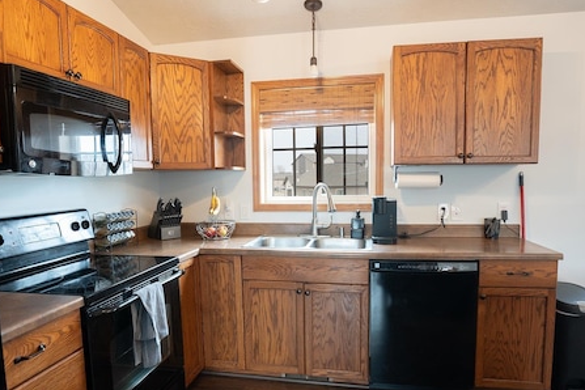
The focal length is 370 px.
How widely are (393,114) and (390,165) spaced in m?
0.45

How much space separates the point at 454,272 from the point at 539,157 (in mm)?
1192

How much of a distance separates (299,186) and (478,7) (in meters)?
1.76

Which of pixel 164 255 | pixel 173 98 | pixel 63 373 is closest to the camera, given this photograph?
pixel 63 373

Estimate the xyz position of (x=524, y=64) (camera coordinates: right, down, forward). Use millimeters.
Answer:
(1420, -792, 2286)

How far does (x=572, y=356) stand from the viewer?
2.09m

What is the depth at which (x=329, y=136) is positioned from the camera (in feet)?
9.68

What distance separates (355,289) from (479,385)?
0.92 metres

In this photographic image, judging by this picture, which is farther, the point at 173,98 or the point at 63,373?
the point at 173,98

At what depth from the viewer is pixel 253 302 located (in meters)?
2.34

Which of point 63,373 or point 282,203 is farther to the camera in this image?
point 282,203

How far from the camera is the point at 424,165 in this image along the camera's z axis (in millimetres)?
2613

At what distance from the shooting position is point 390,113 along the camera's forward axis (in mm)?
2704

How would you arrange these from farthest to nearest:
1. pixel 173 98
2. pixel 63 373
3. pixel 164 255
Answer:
pixel 173 98
pixel 164 255
pixel 63 373

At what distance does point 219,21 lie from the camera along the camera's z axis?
2772 mm

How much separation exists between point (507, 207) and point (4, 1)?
304cm

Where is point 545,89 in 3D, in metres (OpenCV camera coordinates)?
(1.74, -0.72, 2.56)

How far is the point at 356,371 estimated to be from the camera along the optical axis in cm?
223

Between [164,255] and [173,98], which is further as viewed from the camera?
[173,98]

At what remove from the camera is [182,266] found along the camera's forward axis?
222 centimetres

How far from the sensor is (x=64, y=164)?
1683 mm

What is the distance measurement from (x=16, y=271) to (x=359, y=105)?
2.33 m

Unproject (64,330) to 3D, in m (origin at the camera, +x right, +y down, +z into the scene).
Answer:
(-0.83, 0.50, 1.32)
